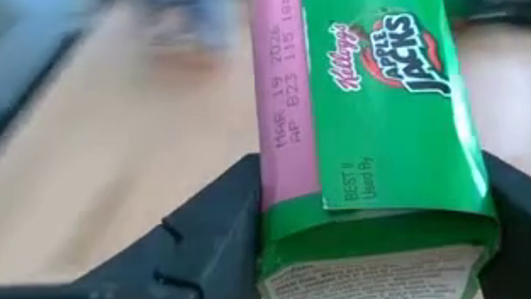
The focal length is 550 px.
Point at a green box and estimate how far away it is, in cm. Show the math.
Position in the image: (379, 250)
Edges: (261, 165), (475, 140)
Span in pixels = √((475 − 261)² + (165 − 140)²) = 215 px
Physical span ≈ 3.5 cm
Depth = focal length × physical span ÷ span in pixels = 550 × 3.5 ÷ 215 = 9.0 cm
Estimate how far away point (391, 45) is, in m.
0.100
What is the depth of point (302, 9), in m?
0.106
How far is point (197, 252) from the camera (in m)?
0.065
